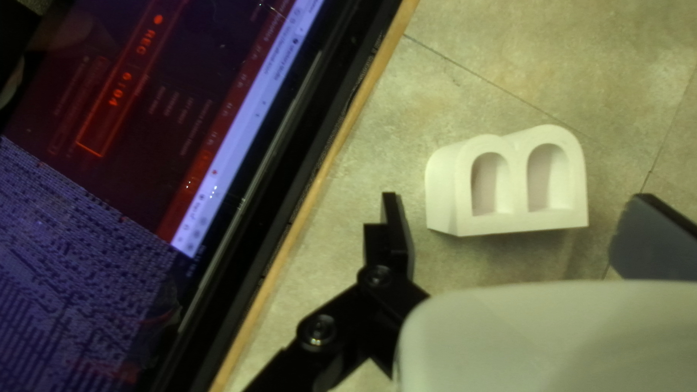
- depth at the white two-hollowed block at (450,189): 17.7 cm
- depth difference (the spot at (106,160) farther than the spot at (392,195)): 7.2 cm
- d(the spot at (392,195), the screen at (145,109)): 15.4 cm
- the screen at (145,109) depth (from camera): 21.3 cm
- distance camera to the spot at (434,196): 19.8 cm
